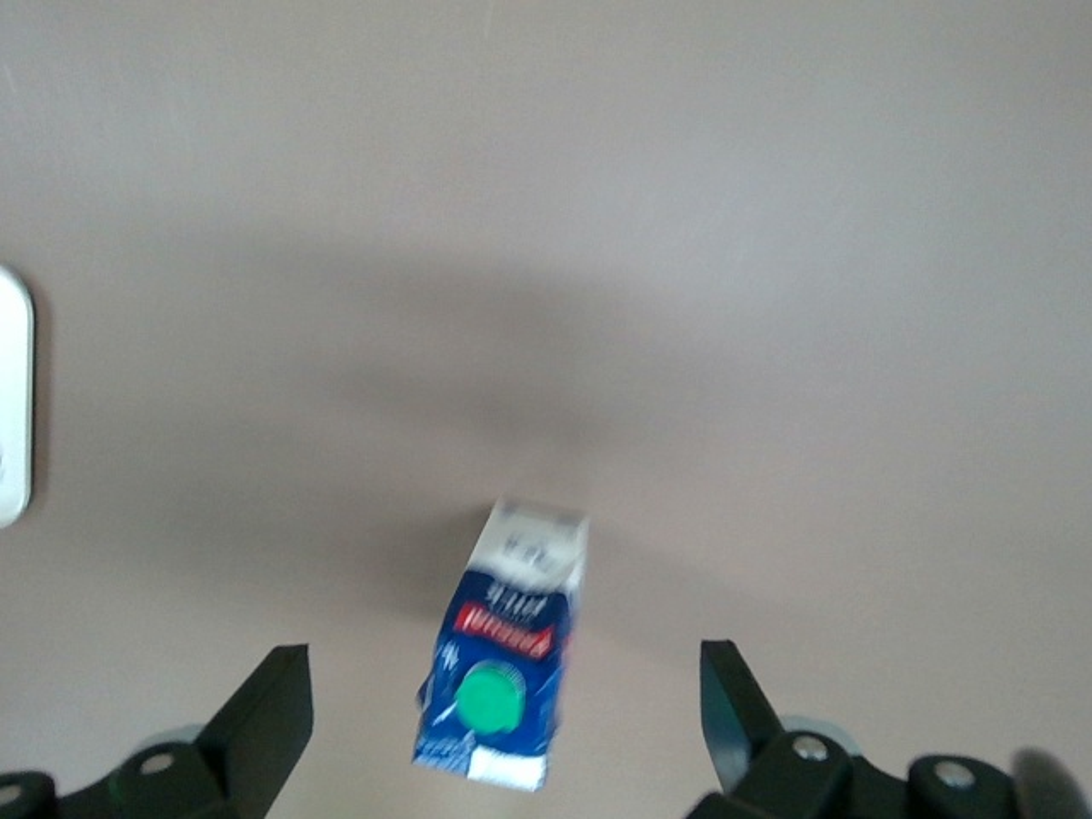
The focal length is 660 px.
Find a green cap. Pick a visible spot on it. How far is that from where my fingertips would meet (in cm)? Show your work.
Where the fingertips would meet: pixel (506, 652), depth ≈ 16.4 cm
Green cap: pixel (490, 698), depth ≈ 36.4 cm
Ahead = object depth - fingertip depth = 36.4 - 16.4 = 20.0 cm
Right of the fingertips ≈ -2.2 cm
Down from the fingertips ≈ 9.9 cm
Distance = √(ahead² + right² + down²) = √(20.0² + (-2.2)² + 9.9²) = 22.4 cm
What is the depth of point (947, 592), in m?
0.517
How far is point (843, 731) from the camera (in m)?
0.554
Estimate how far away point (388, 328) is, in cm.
50.5
